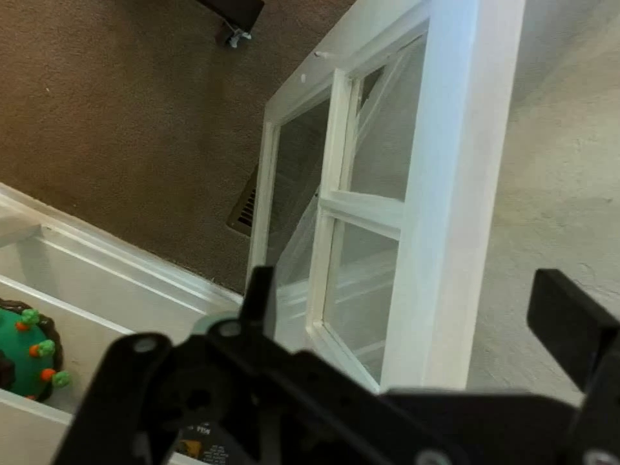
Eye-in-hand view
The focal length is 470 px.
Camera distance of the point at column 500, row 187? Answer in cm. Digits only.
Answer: 55.4
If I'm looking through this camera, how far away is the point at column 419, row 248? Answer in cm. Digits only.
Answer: 25.6
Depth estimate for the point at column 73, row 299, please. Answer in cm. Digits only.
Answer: 101.8
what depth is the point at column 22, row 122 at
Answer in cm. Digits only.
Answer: 104.5
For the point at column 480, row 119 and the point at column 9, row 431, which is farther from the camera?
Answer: point at column 9, row 431
